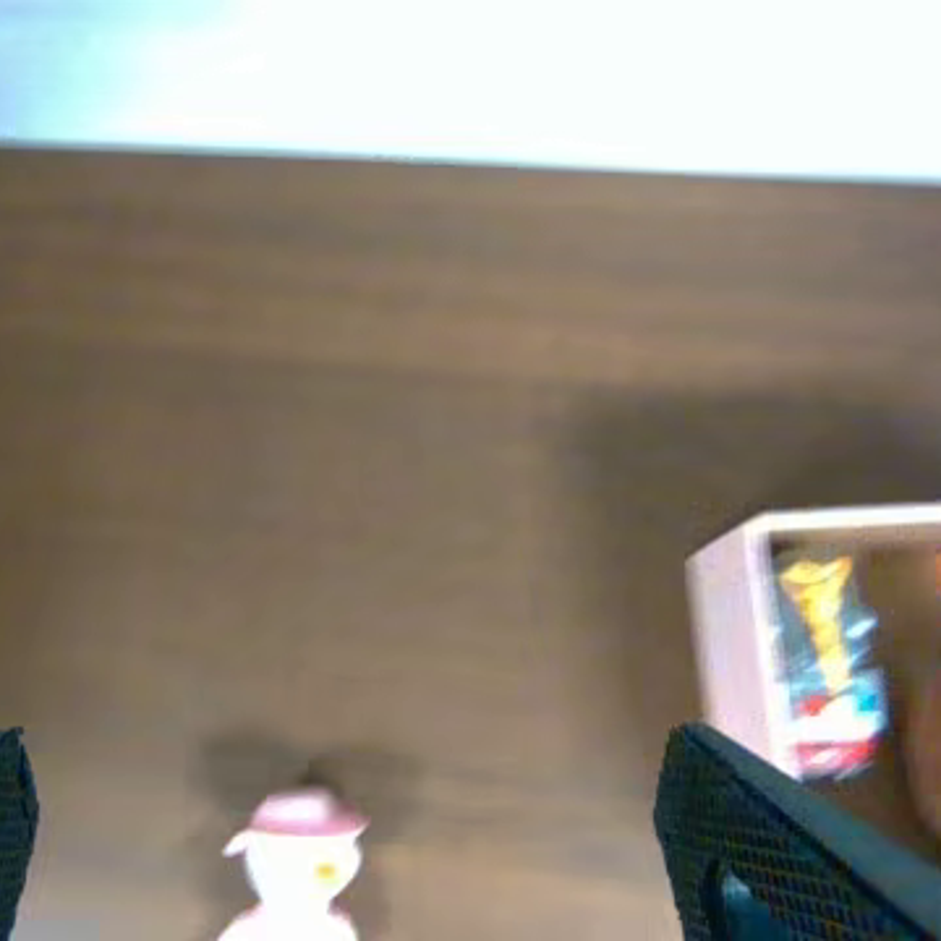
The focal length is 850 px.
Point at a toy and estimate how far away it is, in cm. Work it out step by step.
Position in the image: (294, 840)
Opposite edges: (243, 862), (355, 868)
Size in the image = √((355 - 243)² + (868 - 862)²) = 112 px
Actual size ≈ 5.6 cm
Depth = focal length · actual size / size in the image = 850 · 5.6 / 112 = 42.5 cm
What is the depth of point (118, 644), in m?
0.504
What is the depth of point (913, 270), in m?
0.505
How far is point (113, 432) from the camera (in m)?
0.541
